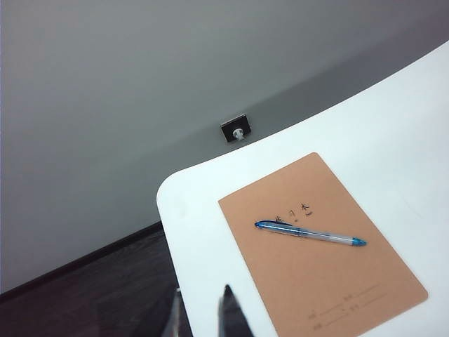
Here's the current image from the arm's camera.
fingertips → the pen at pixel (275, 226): 0.378m.
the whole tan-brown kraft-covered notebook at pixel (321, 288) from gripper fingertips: 0.355m.
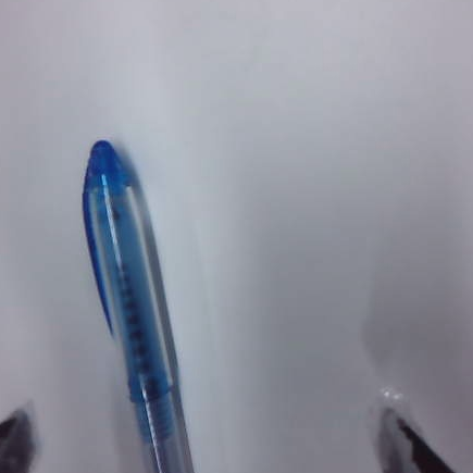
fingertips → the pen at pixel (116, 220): 0.056m.
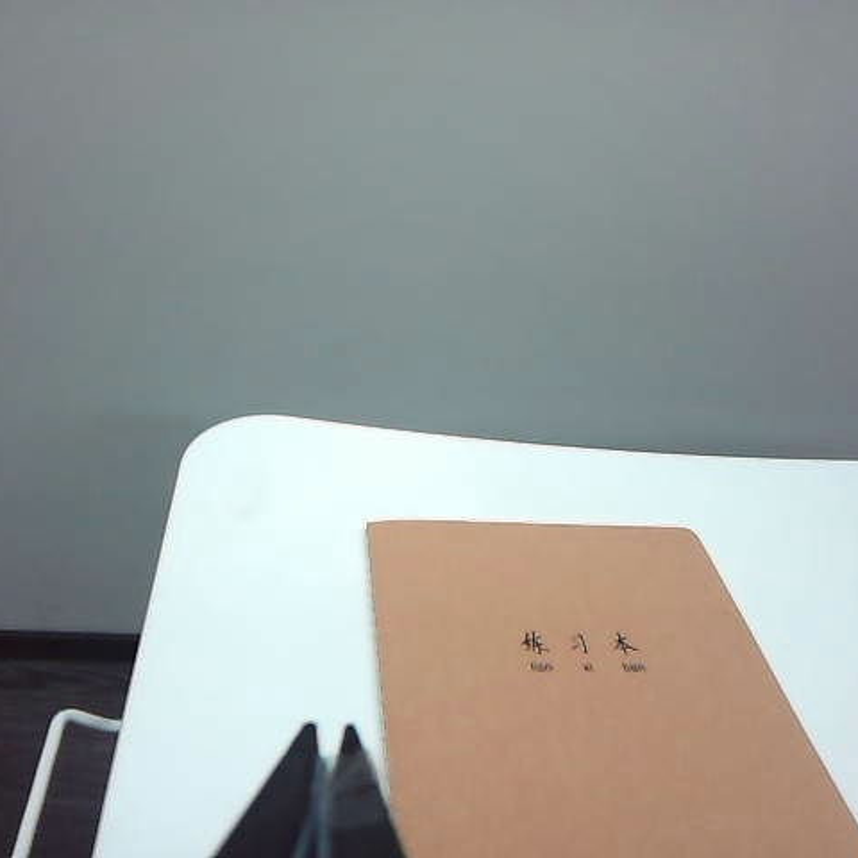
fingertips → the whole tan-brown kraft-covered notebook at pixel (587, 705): 0.277m.
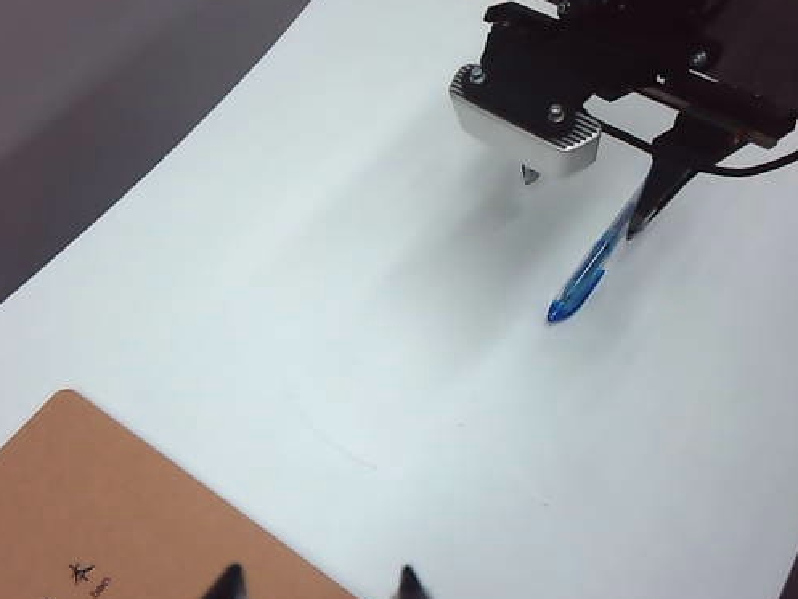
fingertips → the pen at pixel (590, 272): 0.379m.
